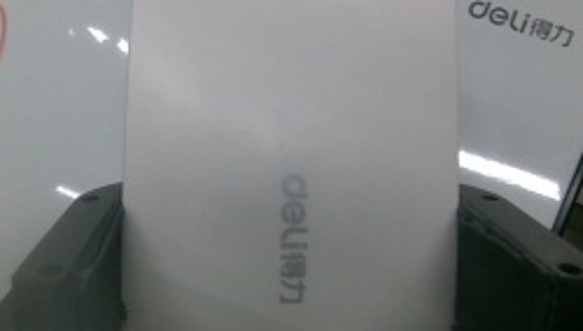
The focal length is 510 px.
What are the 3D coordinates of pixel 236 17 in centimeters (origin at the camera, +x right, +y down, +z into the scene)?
(-1.0, -2.6, 9.1)

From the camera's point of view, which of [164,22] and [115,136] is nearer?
[164,22]

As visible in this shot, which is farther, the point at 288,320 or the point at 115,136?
the point at 115,136

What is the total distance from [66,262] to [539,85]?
13.7 cm

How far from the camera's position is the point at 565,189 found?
14.8 centimetres

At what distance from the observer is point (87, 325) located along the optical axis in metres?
0.067

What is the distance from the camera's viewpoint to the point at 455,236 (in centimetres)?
9.2

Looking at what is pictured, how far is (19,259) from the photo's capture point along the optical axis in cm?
15.9

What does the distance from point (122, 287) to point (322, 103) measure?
0.048 meters

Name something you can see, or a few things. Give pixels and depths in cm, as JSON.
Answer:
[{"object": "white oblong plastic eraser", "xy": [285, 196], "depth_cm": 8.7}]

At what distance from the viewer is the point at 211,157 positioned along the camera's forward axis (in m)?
0.086

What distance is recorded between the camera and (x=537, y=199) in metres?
0.148

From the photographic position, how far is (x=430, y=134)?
0.092 metres

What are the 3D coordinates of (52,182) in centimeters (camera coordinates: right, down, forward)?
(-8.0, 0.6, 16.2)

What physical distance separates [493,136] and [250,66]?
0.091 meters

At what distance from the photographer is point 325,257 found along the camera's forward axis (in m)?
0.087

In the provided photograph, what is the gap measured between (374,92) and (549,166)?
8.3cm
